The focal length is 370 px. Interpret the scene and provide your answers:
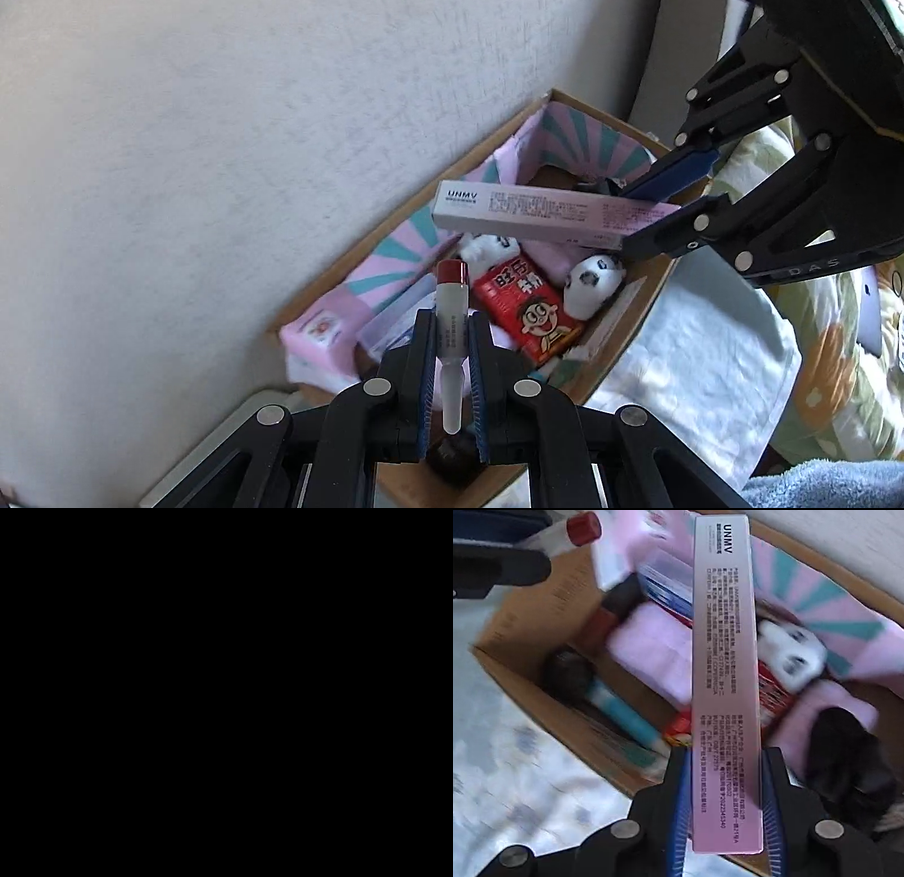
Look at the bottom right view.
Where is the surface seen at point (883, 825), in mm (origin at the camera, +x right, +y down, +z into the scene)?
(128, 88, 199)

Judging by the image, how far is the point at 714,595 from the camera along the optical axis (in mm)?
134

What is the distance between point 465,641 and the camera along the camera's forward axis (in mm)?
341

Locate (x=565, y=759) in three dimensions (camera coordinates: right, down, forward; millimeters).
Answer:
(-94, 54, 291)

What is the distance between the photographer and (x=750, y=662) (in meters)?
0.127

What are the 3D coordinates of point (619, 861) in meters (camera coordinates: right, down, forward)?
(-0.013, 0.036, 0.072)

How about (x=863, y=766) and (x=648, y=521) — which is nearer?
(x=863, y=766)

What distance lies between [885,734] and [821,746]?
0.205 ft

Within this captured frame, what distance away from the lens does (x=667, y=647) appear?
26.2 cm

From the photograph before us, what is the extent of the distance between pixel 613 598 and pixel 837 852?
273mm

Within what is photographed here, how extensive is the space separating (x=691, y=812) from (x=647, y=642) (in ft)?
0.538

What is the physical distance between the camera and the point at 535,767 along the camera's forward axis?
0.963 ft

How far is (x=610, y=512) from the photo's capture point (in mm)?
250

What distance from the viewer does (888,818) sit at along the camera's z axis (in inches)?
7.84

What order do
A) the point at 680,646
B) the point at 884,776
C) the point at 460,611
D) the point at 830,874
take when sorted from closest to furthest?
the point at 830,874 → the point at 884,776 → the point at 680,646 → the point at 460,611

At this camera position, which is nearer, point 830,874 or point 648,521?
point 830,874

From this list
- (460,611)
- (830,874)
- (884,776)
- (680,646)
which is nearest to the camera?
(830,874)

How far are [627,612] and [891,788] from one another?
236 mm

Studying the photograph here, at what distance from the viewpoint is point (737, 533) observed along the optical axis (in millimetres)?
138

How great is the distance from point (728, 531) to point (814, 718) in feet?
0.474

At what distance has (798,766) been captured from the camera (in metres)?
0.234

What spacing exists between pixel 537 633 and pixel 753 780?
8.59 inches

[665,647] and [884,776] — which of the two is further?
[665,647]
